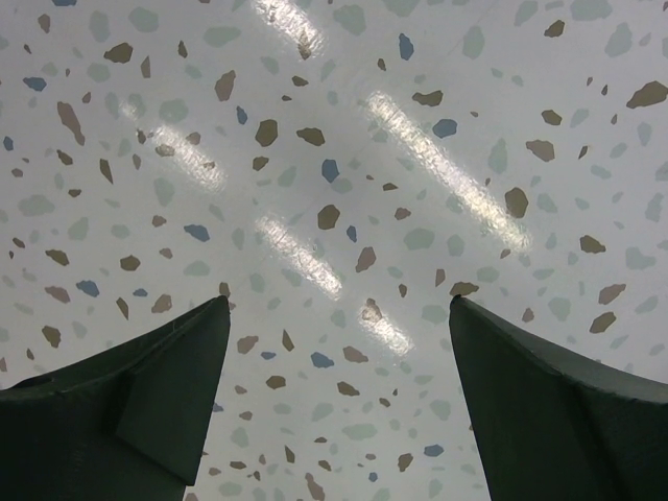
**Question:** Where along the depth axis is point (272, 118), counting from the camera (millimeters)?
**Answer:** ~277 millimeters.

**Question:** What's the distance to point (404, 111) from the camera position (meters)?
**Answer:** ~0.270 meters.

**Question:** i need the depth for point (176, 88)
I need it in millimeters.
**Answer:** ~275 millimeters.

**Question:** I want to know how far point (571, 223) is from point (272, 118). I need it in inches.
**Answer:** ~8.5 inches.

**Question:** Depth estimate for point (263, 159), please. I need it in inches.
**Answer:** ~11.2 inches.

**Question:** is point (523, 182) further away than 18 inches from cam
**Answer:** No.

